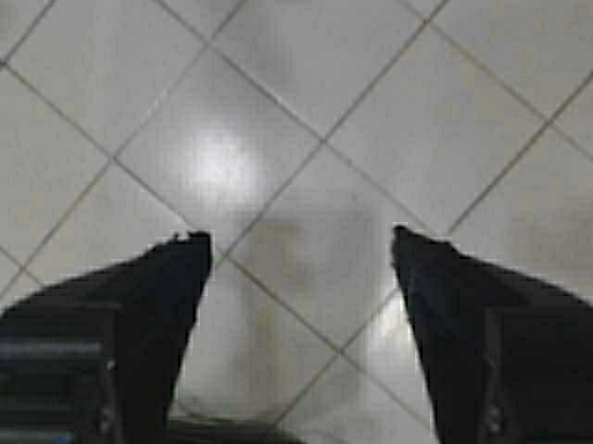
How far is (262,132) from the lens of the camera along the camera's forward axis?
111.3 centimetres

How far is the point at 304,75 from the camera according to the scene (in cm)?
110.5

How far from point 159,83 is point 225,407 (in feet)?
2.04

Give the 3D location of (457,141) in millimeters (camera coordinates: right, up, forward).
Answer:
(241, 120, 1097)

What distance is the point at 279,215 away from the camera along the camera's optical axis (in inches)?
43.94

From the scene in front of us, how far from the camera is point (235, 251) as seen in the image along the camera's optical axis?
1123 mm

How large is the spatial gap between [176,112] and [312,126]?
0.26 metres

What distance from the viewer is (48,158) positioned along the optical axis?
1.14 meters

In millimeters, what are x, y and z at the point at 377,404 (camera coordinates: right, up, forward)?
(98, -368, 1114)

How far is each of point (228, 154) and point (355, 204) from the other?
253mm

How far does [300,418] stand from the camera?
3.693 feet

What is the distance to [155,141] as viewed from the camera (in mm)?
1125

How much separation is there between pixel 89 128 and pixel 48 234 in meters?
0.22

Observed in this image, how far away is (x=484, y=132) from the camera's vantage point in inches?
43.09

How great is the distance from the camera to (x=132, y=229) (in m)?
1.14

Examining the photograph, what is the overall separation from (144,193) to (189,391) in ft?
1.27

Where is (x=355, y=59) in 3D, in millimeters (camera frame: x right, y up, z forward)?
(56, 269, 1100)

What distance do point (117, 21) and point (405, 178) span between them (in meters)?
0.61
